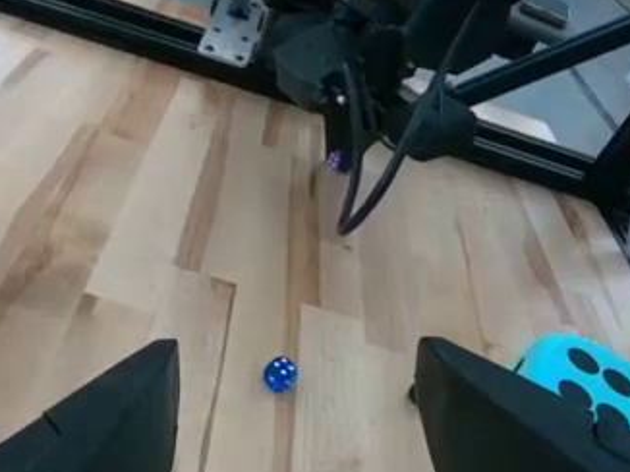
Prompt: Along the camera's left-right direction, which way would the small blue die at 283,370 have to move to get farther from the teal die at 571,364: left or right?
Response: Left

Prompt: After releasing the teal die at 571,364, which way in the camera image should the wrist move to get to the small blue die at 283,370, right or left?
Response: Left

